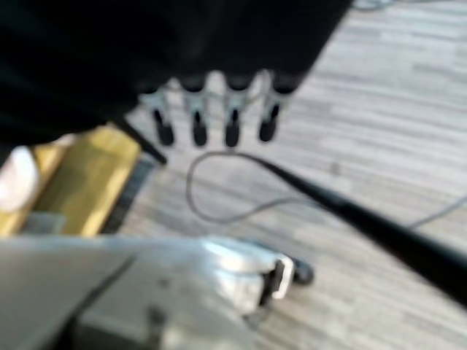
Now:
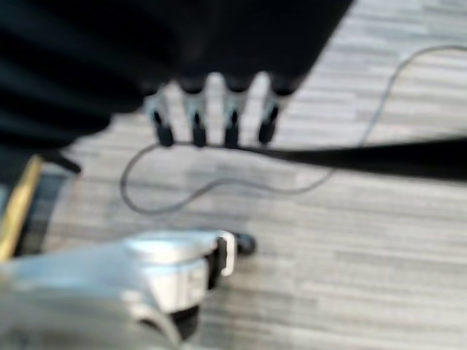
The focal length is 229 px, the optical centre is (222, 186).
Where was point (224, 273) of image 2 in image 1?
[275, 296]
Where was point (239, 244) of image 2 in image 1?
[296, 272]
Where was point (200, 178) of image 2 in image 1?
[269, 193]
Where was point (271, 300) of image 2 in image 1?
[317, 338]
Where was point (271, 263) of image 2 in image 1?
[326, 301]
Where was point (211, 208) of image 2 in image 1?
[274, 225]
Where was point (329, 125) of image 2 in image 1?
[433, 166]
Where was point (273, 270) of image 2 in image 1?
[327, 310]
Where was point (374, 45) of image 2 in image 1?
out of view
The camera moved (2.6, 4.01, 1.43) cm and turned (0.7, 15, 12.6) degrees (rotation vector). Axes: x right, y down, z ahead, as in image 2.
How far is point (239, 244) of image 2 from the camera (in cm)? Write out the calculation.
In image 1: (296, 272)
Lens distortion: small
Without the rotation = (296, 272) rotated by (-0.7, -15, -12.6) degrees = (250, 259)
Shift in y = 259 - 244 = 15 px
Pixels from centre = 259 - 186 = 73 px
Depth = (focal length * move down - pixels from centre * move ahead) / shift = (229 * 4.01 - 73 * 1.43) / 15 = (918.29 - 104.39) / 15 = 813.9 / 15 = 54.3 cm
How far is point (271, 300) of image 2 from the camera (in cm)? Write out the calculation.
In image 1: (317, 338)
Lens distortion: small
Without the rotation = (317, 338) rotated by (-0.7, -15, -12.6) degrees = (281, 313)
Shift in y = 313 - 300 = 13 px
Pixels from centre = 313 - 186 = 127 px
Depth = (focal length * move down - pixels from centre * move ahead) / shift = (229 * 4.01 - 127 * 1.43) / 13 = (918.29 - 181.61) / 13 = 736.68 / 13 = 56.7 cm
